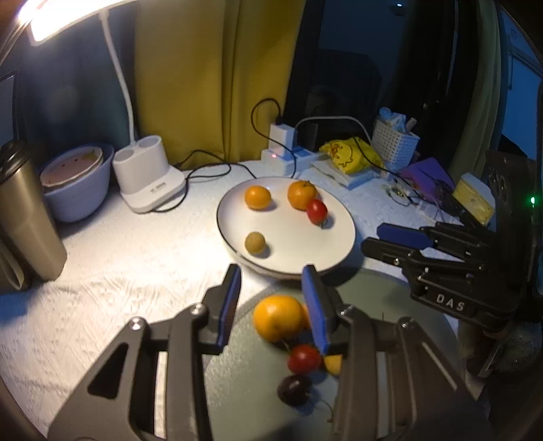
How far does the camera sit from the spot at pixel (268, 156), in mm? Approx. 398 mm
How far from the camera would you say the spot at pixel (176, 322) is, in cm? Approx. 6.8 cm
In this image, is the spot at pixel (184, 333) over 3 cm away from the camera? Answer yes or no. Yes
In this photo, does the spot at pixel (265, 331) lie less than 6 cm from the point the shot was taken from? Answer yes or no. No
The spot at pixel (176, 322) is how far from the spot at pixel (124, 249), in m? Approx. 0.205 m
